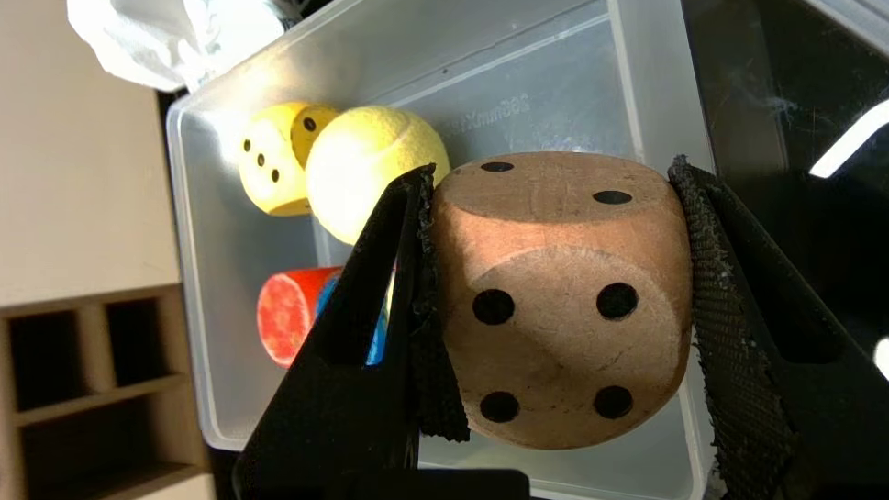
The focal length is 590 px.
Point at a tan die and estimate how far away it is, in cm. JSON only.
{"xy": [560, 305], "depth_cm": 8.8}
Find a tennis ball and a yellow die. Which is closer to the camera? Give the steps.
Tennis ball: at (367, 165), depth ≈ 24.1 cm
Yellow die: at (271, 165), depth ≈ 29.3 cm
Compare the depths: 24.1 < 29.3
Answer: tennis ball
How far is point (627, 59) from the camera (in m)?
0.153
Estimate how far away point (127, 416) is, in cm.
112.6
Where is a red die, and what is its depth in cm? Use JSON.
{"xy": [288, 323], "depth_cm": 28.7}
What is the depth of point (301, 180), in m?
0.285
